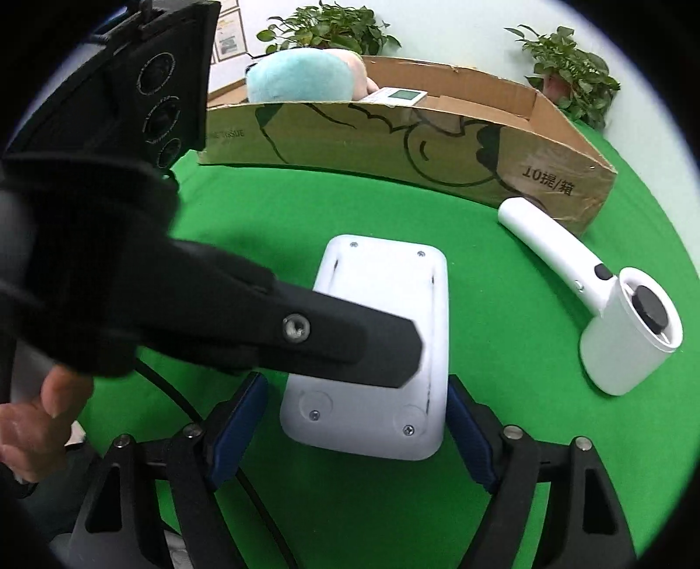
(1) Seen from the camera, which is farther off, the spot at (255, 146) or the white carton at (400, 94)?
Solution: The white carton at (400, 94).
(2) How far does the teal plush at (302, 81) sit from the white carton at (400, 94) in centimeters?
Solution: 15.5 cm.
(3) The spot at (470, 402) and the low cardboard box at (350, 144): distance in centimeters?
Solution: 21.6 cm.
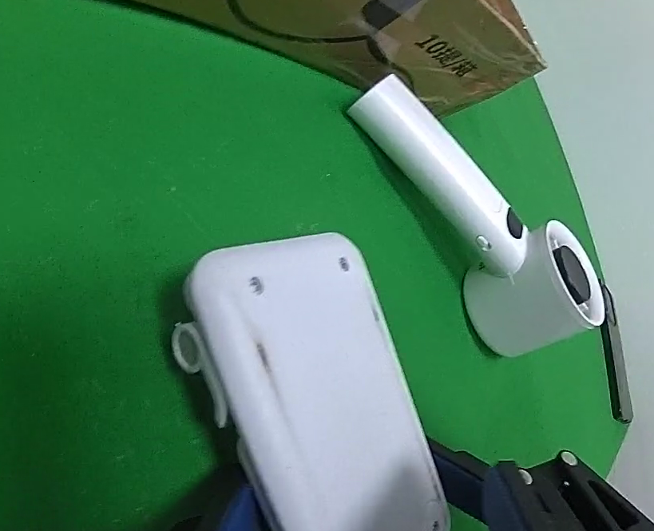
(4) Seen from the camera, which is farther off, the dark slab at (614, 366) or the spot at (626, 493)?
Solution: The spot at (626, 493).
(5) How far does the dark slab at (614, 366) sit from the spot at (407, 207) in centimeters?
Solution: 40.6 cm.
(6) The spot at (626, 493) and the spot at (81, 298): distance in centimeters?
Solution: 76.2 cm.
